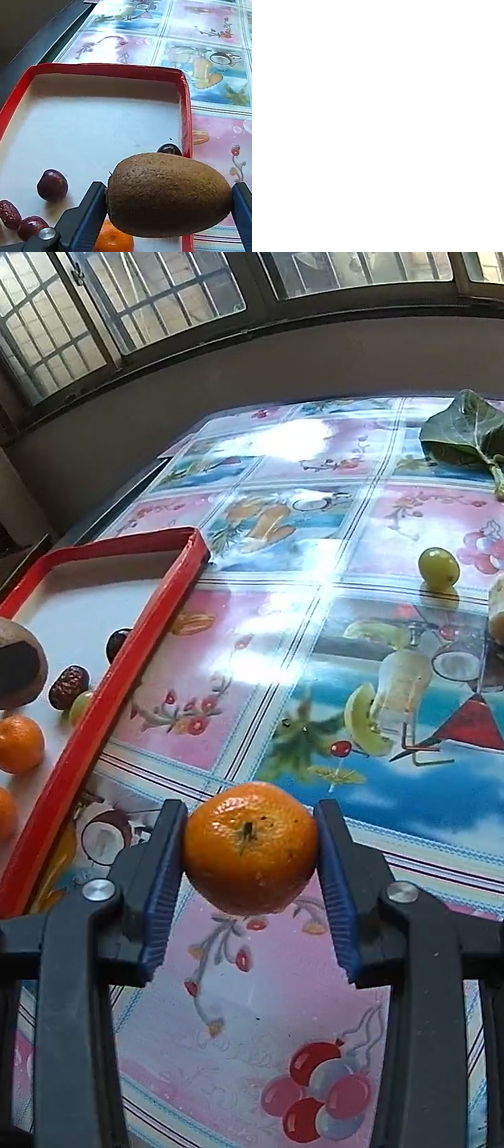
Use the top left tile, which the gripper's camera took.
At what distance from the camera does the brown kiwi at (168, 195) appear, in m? Roughly 0.095m from the viewpoint.
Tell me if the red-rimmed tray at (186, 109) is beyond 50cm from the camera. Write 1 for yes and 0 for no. 0
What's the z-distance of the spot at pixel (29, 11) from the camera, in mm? Somewhere near 1367mm.
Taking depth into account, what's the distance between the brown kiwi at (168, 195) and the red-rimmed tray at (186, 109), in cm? Close to 14.7cm.
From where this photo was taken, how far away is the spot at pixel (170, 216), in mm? 94mm.
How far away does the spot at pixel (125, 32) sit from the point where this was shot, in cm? Roughly 38.3cm from the viewpoint.
